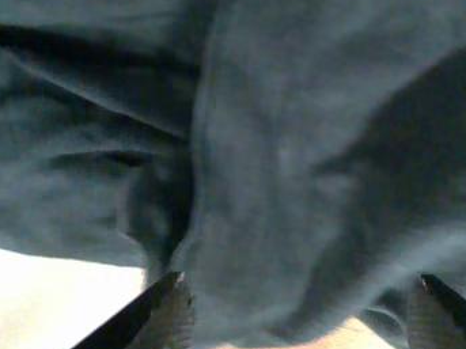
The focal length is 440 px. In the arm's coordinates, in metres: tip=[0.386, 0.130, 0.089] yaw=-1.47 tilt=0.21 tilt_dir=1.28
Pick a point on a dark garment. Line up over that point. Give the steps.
Dark garment: pixel (344, 88)
Going straight down, the gripper lands at: (337, 167)
Error right in the image ≈ 0.001 m
Error up in the image ≈ 0.028 m
Image right, in the arm's axes = (cos(yaw), sin(yaw)) = (cos(-1.47), sin(-1.47)) = (0.101, -0.995)
Image up, in the arm's axes = (-sin(yaw), cos(yaw)) = (0.995, 0.101)
Move = error right × image right + error up × image up = 0.001 × (0.101, -0.995) + 0.028 × (0.995, 0.101) = (0.028, 0.002) m
New position = tip + move = (0.386, 0.130) + (0.028, 0.002) = (0.414, 0.132) m
Distance to move = √(0.028² + 0.002²) = 0.028 m
Lined up before moving (within 0.02 m)? 0.028 ≥ 0.02, so no
